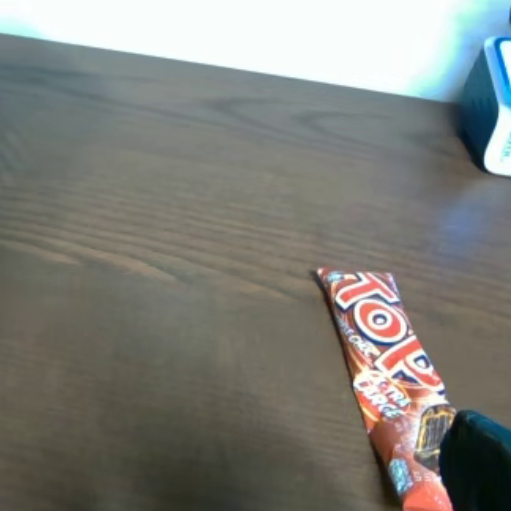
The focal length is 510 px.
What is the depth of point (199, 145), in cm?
44.7
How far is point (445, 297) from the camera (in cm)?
34.0
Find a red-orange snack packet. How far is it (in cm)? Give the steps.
Location: (407, 414)
Edges: (362, 412), (442, 386)
Apparent span = sqrt((442 - 362)^2 + (412 - 386)^2) = 84 px
Actual span: about 4.1 cm
Depth = focal length * actual span / apparent span = 510 * 4.1 / 84 = 24.9 cm
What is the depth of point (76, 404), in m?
0.25
